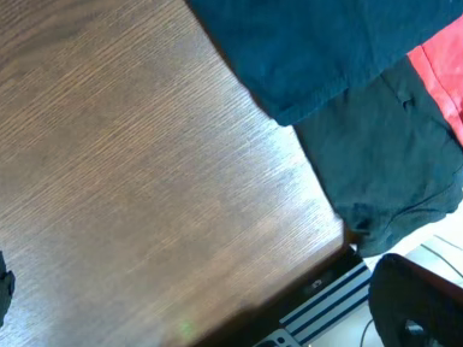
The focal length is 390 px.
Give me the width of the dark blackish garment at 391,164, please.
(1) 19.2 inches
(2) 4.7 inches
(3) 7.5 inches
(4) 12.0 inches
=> 2
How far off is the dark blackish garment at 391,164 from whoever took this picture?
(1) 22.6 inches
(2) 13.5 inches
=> 2
